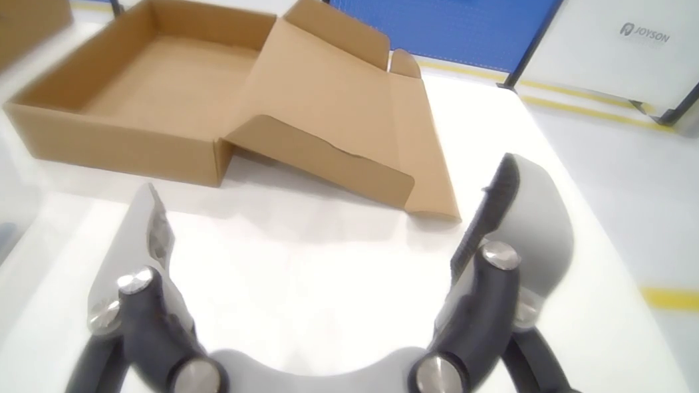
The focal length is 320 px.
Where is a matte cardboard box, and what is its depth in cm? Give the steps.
Location: (177, 84)
Endpoints: (61, 63), (430, 114)
Apparent span = sqrt((430 - 61)^2 + (114 - 63)^2) = 373 px
Physical span ≈ 48.8 cm
Depth = focal length * physical span / apparent span = 320 * 48.8 / 373 = 41.9 cm
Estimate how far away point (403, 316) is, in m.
0.273
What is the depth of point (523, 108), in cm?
56.4
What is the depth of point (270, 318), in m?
0.255
